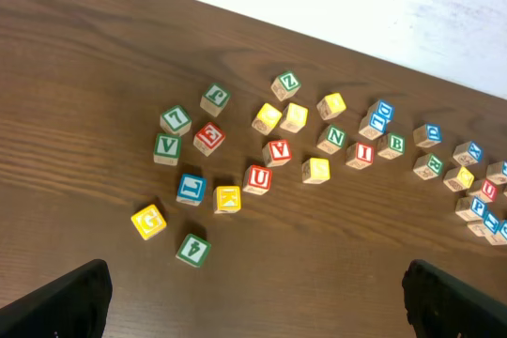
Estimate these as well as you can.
How close are the fingertips to the yellow block at (x=228, y=192), distance-wise? Measure in inches. Format: JSON
=> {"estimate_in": 11.7}
How far forward until the jaws are level with the green block at (x=194, y=248)? Measure in inches. Format: JSON
=> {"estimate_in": 8.3}
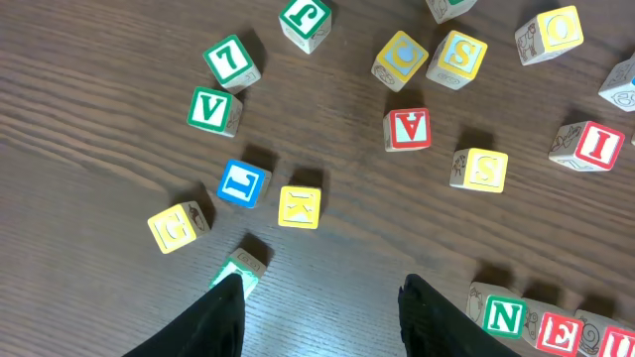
How close are the fingertips to the yellow block at (x=299, y=213), distance-wise? Measure in inches. Format: JSON
=> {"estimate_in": 5.9}
How far forward until the jaws are level with the blue block at (x=243, y=177)? Measure in inches. Format: JSON
=> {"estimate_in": 5.9}
